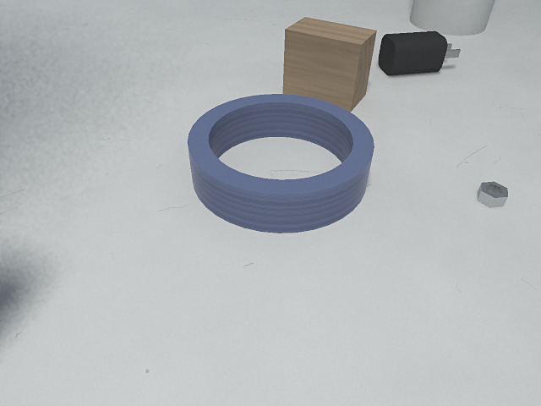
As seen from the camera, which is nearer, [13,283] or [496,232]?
[13,283]

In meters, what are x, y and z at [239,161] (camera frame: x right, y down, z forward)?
(-0.018, -0.024, 0.248)

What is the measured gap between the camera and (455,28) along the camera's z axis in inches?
16.19

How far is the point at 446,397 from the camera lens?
0.473 feet

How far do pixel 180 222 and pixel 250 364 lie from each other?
83mm

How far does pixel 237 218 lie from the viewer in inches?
8.02

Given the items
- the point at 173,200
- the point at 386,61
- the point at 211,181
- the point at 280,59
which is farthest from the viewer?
the point at 280,59

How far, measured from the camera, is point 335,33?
0.280 m

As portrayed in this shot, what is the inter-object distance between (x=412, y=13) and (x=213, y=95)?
0.256 metres

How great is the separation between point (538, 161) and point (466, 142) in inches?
1.62

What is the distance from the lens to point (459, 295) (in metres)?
0.177

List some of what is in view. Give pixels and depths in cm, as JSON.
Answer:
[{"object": "charger", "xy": [414, 52], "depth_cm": 32.6}]

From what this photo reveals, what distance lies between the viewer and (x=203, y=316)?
0.167 metres

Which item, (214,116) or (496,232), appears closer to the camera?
(496,232)

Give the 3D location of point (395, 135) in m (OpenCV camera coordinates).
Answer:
(0.080, -0.043, 0.272)

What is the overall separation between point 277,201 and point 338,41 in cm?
13.6

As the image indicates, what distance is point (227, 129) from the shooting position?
9.78 inches

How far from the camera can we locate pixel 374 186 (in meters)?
0.232
